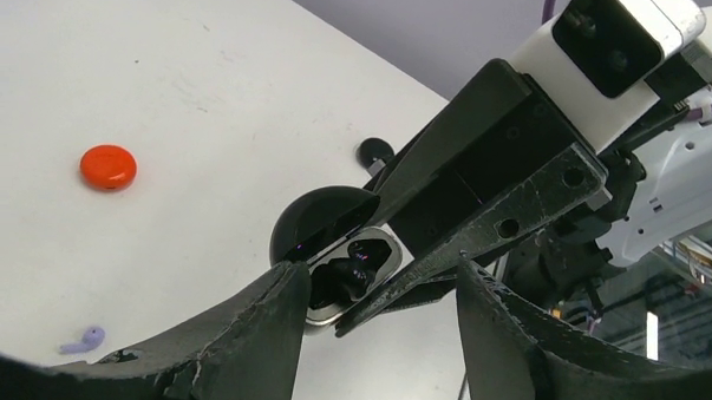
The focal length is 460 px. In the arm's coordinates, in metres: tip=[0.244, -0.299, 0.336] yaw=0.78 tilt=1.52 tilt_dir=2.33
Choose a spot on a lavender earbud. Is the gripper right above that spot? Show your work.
Lavender earbud: at (92, 338)
Going straight down, the gripper lands at: (363, 288)
Offset right in the image ≈ -0.132 m
Offset up in the image ≈ 0.066 m, after correcting for the viewing angle (in raw pixels, the point is below the landing spot)
Image right, in the arm's axes = (cos(yaw), sin(yaw)) = (cos(0.78), sin(0.78)) = (0.711, 0.703)
Image up, in the arm's axes = (-sin(yaw), cos(yaw)) = (-0.703, 0.711)
Move = offset right · image right + offset up · image up = -0.132 · (0.711, 0.703) + 0.066 · (-0.703, 0.711) = (-0.140, -0.046) m
New position = tip + move = (0.244, -0.299) + (-0.140, -0.046) = (0.104, -0.345) m
Length of the move = √((-0.140)² + (-0.046)²) = 0.147 m
Lined up (within 0.02 m)? 0.147 ≥ 0.02, so no
